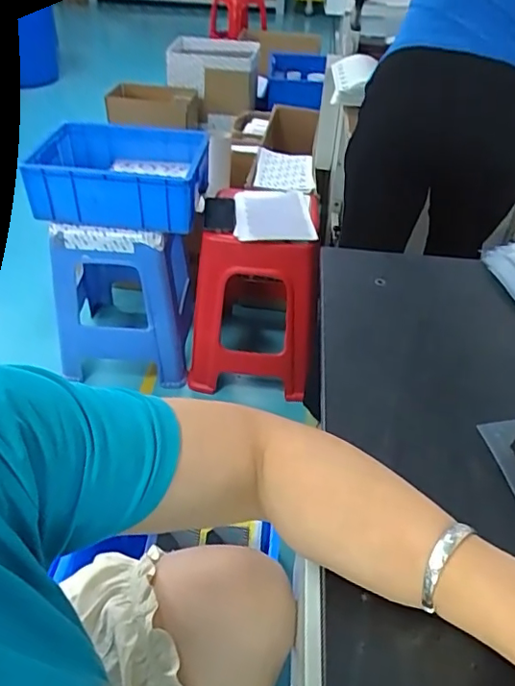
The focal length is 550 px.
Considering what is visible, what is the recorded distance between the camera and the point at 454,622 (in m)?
0.331

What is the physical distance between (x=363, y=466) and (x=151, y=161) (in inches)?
48.76

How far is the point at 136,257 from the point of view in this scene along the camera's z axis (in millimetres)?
1298

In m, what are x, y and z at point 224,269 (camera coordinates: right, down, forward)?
(-0.078, -0.173, 1.297)

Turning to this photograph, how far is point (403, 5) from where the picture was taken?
198.1 centimetres

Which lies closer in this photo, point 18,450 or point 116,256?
point 18,450

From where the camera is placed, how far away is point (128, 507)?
1.142ft

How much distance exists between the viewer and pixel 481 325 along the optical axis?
0.569 m

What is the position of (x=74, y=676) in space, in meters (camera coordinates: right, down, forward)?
(-0.106, 0.192, 0.317)

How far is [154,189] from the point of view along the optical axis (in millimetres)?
1223

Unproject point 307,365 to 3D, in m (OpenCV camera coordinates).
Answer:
(0.123, 0.055, 1.344)

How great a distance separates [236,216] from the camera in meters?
1.330

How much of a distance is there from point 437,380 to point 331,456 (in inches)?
6.68

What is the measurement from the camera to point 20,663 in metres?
0.282

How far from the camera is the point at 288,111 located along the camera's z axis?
187.2 centimetres

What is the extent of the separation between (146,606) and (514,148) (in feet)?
3.312

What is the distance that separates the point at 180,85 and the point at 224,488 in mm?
2555

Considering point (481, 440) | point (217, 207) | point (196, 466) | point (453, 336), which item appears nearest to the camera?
point (196, 466)

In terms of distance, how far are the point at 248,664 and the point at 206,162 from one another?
1179 mm

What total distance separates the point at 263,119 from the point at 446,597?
2002 millimetres

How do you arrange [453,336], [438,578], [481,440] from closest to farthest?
[438,578] < [481,440] < [453,336]

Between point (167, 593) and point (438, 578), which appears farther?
point (167, 593)

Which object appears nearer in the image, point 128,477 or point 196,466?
point 128,477
